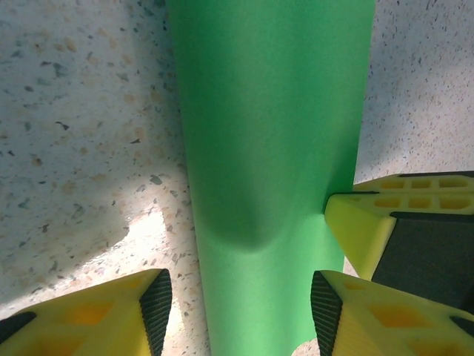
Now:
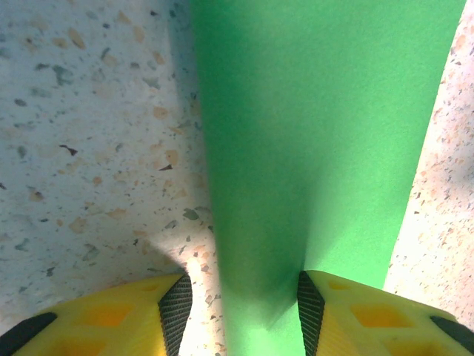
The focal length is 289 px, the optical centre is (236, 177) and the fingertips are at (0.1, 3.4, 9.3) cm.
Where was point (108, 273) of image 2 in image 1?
[92, 230]
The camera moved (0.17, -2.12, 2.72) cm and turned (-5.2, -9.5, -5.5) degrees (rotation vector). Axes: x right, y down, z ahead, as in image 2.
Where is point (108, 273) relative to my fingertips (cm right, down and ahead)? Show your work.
Same point in image 1: (92, 230)
Lens distortion: small
Corrected for the turn = (92, 230) rotated by (5.2, 9.5, 5.5) degrees = (146, 190)
Shift in y = 190 − 273 = -83 px
Pixels from centre = 190 − 177 = 13 px
Depth = (focal length × move down − pixels from centre × move ahead) ÷ shift = (289 × (-2.12) − 13 × 2.72) ÷ (-83) = (-612.68 − 35.36) ÷ (-83) = -648.04 ÷ (-83) = 7.8 cm
Right of the camera = (x − centre x) × depth ÷ focal length = (108 − 236) × 7.8 ÷ 289 = -3.5 cm
Down from the camera = (y − centre y) × depth ÷ focal length = (273 − 177) × 7.8 ÷ 289 = 2.6 cm
From the fingertips = (right, down, depth) − fingertips = (-3.5, 2.6, 7.8) − (0.1, 3.4, 9.3) = (-3.6, -0.8, -1.5) cm
Is that point where the fingertips would close? maybe
